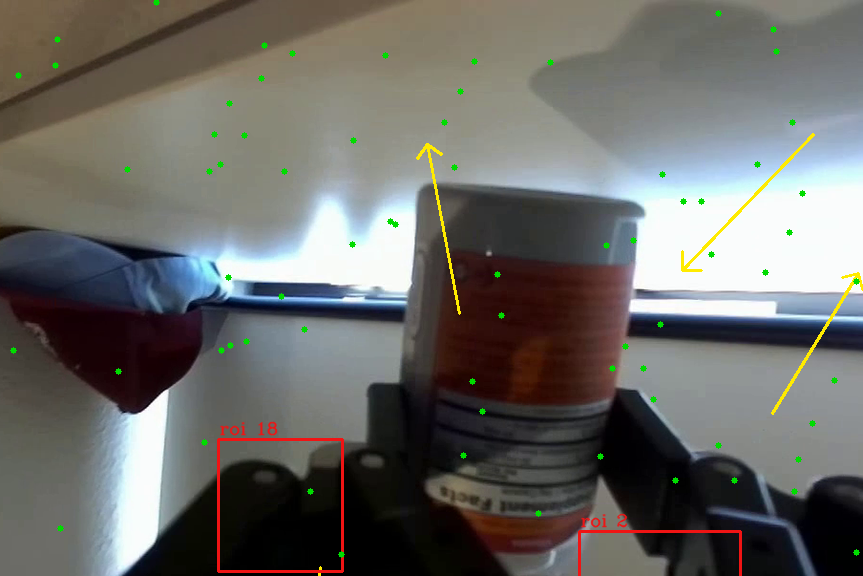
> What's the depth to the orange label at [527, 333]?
Somewhere near 14.2 cm.
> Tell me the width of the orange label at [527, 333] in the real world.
Close to 3.8 cm.
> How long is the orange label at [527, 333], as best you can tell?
Best guess, 6.2 cm.
